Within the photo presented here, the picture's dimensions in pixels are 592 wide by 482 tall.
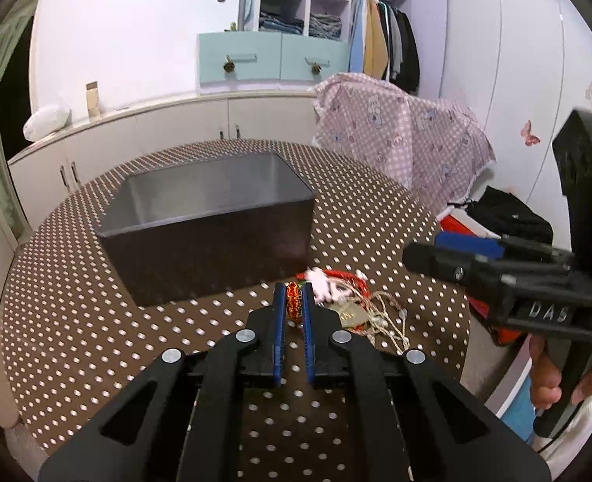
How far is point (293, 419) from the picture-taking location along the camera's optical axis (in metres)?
0.102

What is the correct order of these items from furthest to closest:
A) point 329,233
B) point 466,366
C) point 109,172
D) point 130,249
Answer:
point 466,366 → point 109,172 → point 329,233 → point 130,249

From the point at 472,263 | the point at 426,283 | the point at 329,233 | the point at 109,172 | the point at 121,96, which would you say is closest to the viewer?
the point at 472,263

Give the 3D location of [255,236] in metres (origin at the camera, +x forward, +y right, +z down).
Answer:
(0.146, -0.025, -0.002)

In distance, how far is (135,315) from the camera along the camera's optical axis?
0.138 meters

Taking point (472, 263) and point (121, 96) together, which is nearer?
point (472, 263)

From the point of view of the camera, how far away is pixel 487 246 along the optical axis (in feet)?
0.443

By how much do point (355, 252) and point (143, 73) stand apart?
1411mm

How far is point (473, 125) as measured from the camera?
0.766 metres

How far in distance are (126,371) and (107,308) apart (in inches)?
2.32

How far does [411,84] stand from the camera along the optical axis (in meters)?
1.047

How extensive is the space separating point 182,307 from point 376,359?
0.447 feet

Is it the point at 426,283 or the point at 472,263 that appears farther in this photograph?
the point at 426,283

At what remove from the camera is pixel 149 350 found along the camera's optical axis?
4.75 inches

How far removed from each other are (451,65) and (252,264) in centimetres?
154.6

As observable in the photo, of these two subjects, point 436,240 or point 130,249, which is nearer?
point 130,249

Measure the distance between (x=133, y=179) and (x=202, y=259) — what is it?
108mm

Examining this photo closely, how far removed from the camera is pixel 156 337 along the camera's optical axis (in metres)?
0.129

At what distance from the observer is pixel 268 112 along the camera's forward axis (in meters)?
0.904

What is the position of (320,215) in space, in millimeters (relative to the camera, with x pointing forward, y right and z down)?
(252, 26, -27)

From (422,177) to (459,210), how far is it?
31.0cm

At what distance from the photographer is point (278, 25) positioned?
0.738 meters

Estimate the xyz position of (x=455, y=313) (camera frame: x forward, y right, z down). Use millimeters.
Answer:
(157, 130, 61)
